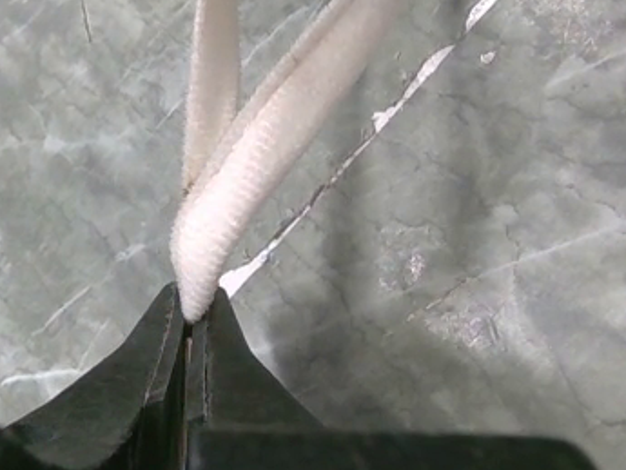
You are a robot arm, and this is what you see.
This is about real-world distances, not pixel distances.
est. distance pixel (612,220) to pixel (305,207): 6.3cm
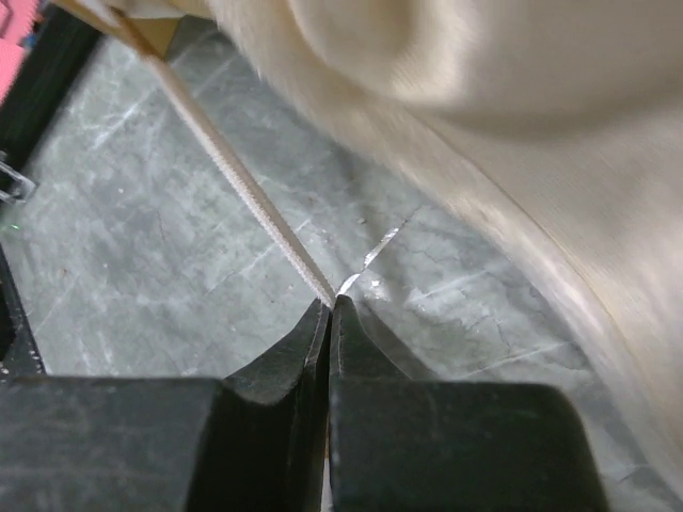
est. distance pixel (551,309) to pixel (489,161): 5.1cm
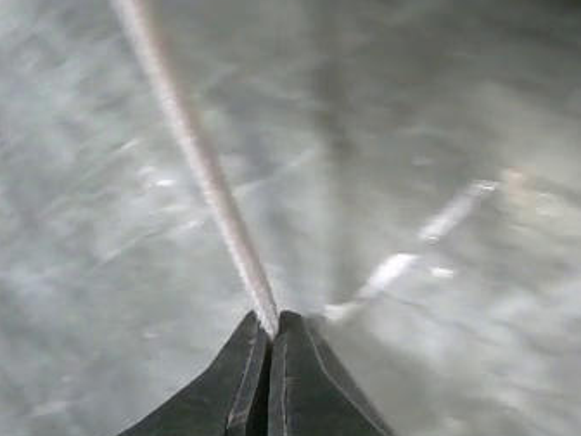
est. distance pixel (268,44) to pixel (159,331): 7.5cm
